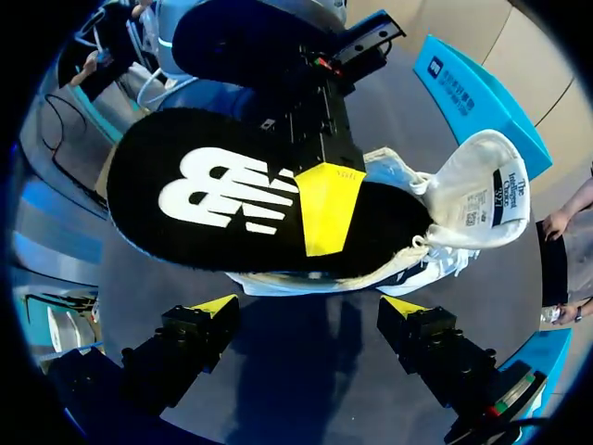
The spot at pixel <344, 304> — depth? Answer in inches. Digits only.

7.5

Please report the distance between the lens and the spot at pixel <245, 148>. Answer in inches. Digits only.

2.8

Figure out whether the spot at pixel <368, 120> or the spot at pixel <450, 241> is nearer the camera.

spot at pixel <450, 241>

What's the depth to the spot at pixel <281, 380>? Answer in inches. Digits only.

6.3

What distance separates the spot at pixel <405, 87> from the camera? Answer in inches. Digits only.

12.8

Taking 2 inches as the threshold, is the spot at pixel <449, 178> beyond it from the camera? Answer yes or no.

Yes

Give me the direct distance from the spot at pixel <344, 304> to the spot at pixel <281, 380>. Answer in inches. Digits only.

4.4

